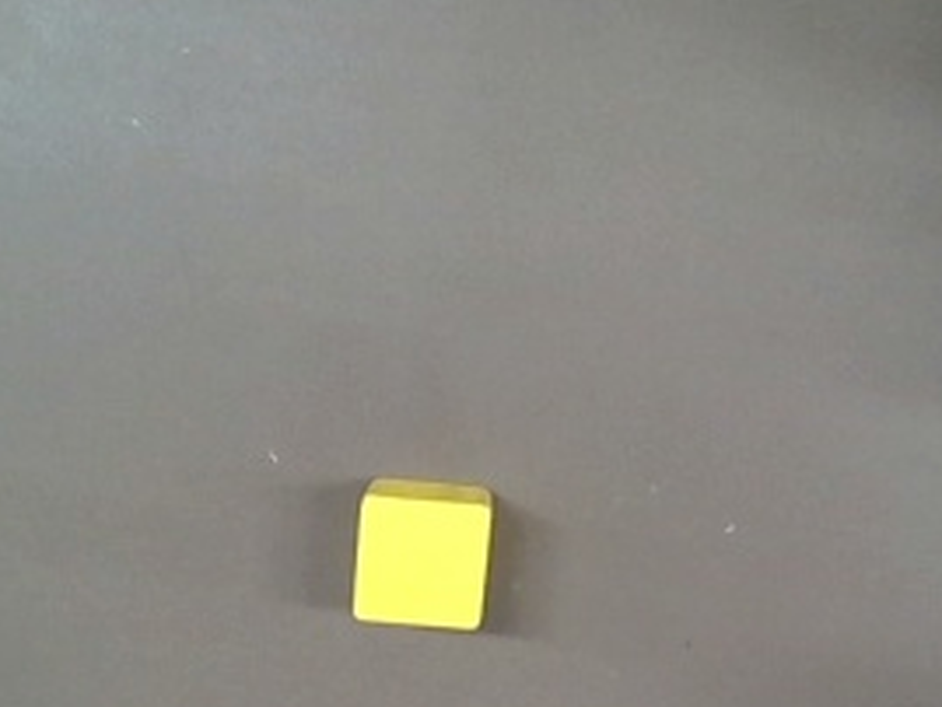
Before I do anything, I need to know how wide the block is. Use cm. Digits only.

5.5

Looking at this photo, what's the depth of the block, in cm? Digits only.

52.2

